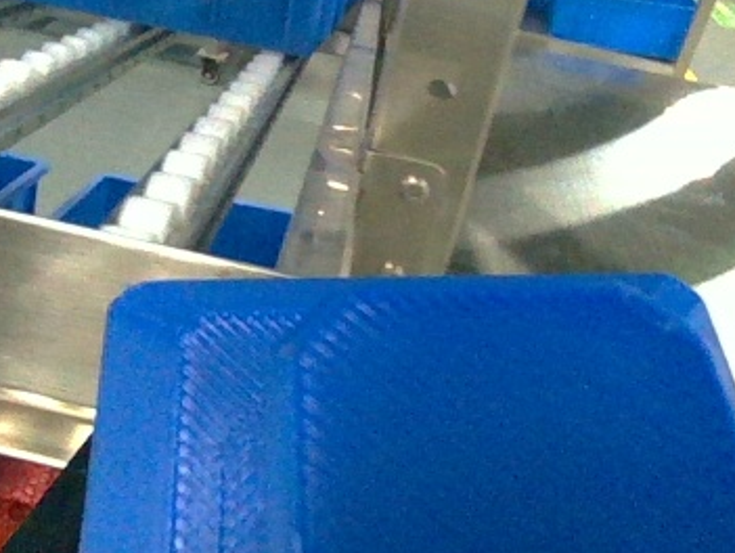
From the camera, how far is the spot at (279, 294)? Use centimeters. 7.6cm.
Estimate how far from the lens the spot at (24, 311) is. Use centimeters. 28.8cm.
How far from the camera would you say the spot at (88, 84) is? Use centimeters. 64.0cm.
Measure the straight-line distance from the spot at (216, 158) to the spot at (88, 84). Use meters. 0.238m.
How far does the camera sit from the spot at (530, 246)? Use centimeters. 62.9cm.
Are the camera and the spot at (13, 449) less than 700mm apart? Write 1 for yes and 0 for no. 1
